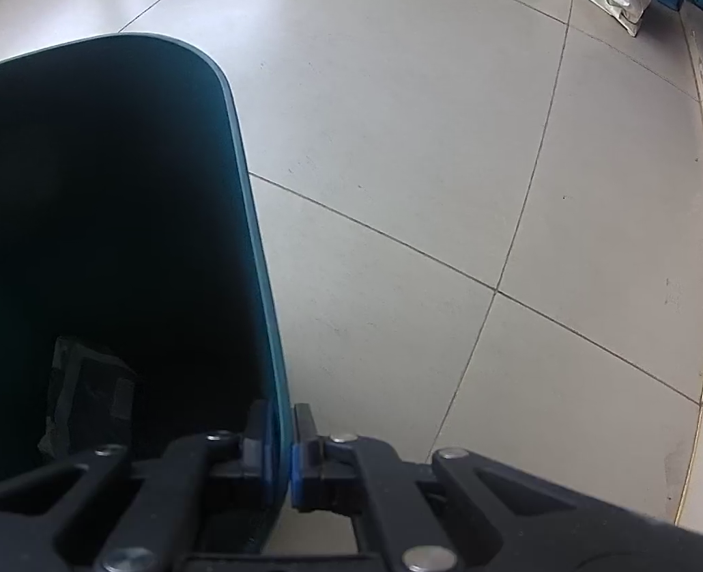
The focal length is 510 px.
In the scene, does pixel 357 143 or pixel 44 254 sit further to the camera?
pixel 357 143

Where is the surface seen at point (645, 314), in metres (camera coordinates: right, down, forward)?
(0.313, 0.029, 0.481)

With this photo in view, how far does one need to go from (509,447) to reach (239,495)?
359 millimetres

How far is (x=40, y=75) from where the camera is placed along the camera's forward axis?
0.534 ft

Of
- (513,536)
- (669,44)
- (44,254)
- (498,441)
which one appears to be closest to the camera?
(513,536)

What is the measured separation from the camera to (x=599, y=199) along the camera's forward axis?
0.547m

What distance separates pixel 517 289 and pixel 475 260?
0.049 meters

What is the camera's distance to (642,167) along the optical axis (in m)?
0.589

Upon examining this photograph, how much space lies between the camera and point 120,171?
21.3 cm

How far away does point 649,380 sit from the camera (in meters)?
0.445

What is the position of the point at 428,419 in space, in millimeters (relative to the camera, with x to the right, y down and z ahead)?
(63, 108, 405)

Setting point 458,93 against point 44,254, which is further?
point 458,93

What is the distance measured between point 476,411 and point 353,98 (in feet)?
1.211

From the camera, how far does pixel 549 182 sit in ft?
1.792

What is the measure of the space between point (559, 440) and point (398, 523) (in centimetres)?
39.5

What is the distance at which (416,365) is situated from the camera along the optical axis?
0.427 meters

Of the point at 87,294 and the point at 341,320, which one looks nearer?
the point at 87,294

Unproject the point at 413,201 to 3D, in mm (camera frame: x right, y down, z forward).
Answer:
(62, -84, 508)

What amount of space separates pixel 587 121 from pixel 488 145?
0.591ft

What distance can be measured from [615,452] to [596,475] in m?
0.031

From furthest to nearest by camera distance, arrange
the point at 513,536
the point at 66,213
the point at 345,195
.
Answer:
the point at 345,195 → the point at 66,213 → the point at 513,536

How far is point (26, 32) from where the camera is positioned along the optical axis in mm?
595

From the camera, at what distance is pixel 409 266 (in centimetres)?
47.1
